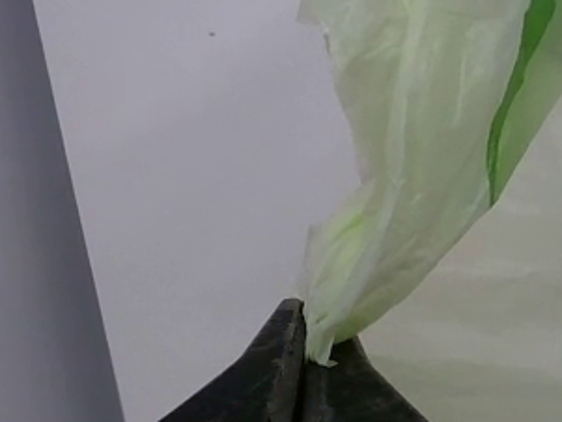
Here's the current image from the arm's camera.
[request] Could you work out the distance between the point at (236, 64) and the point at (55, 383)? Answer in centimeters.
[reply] That's roughly 22.6 centimetres.
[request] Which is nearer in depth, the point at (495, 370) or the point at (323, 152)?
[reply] Should be the point at (495, 370).
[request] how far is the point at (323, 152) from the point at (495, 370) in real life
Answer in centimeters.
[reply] About 14.6 centimetres, straight-line.
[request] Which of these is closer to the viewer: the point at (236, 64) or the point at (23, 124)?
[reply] It's the point at (236, 64).
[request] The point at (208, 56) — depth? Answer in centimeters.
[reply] Estimated at 43.9 centimetres.
